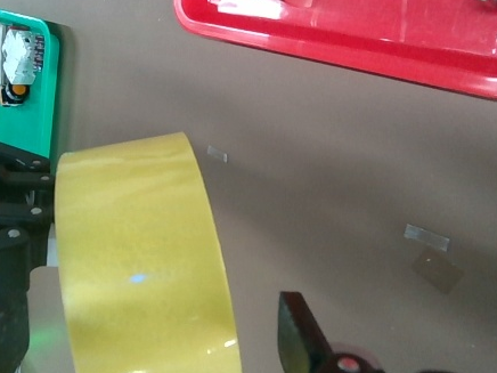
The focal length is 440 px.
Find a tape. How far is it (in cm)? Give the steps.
Location: (151, 319)
Opposite edges: (63, 298), (224, 269)
Size in pixels = sqrt((224 - 63)^2 + (298 - 269)^2) = 164 px
Actual size ≈ 6.3 cm
Depth = focal length * actual size / size in pixels = 440 * 6.3 / 164 = 16.9 cm
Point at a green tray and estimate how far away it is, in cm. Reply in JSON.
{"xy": [23, 126], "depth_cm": 76.0}
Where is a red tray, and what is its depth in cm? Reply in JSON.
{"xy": [373, 15], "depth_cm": 34.5}
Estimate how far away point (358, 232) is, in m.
0.372
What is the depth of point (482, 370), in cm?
31.6
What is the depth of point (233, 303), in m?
0.474
